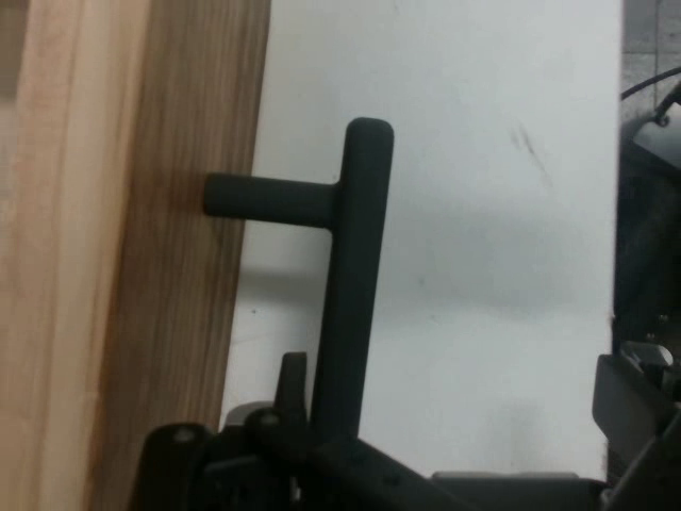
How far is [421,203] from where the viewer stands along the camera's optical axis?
0.263 metres

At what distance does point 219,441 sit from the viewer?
0.127 meters

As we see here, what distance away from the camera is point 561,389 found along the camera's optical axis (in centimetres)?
25.4

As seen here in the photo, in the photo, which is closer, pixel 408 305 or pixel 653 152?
pixel 408 305

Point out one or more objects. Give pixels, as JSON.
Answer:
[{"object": "handle", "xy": [356, 267]}]

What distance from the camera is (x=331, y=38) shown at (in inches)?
10.59

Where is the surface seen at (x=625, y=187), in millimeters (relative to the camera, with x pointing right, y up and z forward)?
(296, 70, 676)

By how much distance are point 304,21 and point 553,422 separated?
19.1 centimetres

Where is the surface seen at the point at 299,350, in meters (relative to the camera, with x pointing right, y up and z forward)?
(-0.017, -0.040, 0.265)

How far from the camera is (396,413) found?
0.855 feet

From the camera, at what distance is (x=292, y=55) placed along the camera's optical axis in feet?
0.887

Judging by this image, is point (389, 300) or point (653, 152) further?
point (653, 152)

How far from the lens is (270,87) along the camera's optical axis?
0.271 metres

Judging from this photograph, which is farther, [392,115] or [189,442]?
[392,115]

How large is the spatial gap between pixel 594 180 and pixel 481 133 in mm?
48

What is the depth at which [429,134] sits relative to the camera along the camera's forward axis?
26.4cm

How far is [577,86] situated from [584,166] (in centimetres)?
3.2

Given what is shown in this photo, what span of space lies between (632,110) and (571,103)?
62.7 cm
